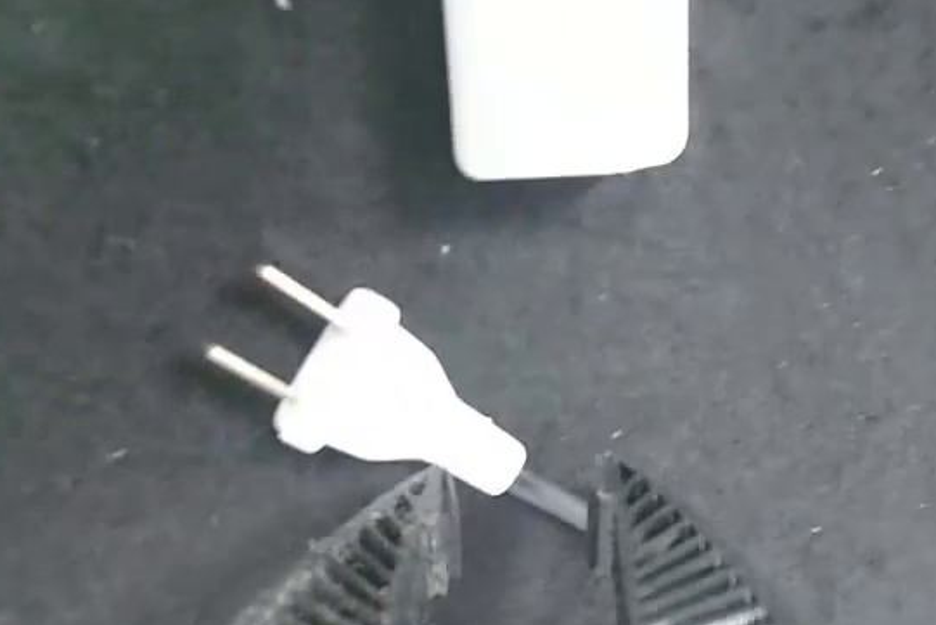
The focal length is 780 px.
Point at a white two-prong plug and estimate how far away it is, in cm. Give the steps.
Position in the image: (369, 397)
Endpoints: (304, 451), (423, 342)
Apparent size = sqrt((423 - 304)^2 + (451 - 342)^2) = 161 px
Actual size ≈ 2.5 cm
Distance from the camera = focal length * actual size / apparent size = 780 * 2.5 / 161 = 12.1 cm
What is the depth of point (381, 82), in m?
0.115
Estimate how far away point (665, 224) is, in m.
0.137
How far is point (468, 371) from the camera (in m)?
0.130
